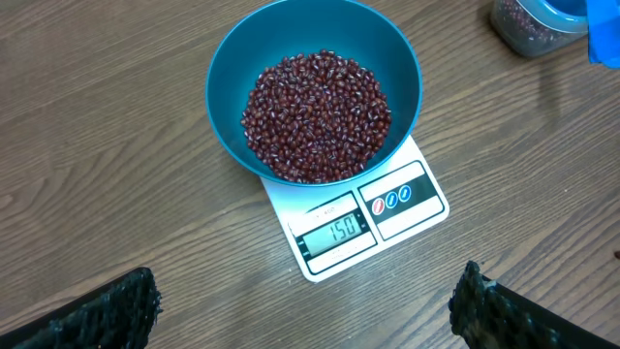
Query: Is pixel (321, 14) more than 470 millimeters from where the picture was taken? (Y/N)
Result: N
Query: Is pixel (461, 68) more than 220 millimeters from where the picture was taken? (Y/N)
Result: Y
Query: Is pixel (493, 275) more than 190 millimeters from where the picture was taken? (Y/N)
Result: Y
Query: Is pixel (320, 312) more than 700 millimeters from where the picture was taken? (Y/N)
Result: N
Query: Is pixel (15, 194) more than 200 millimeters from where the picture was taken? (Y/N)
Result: Y
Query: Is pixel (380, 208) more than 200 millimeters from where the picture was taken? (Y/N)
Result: Y
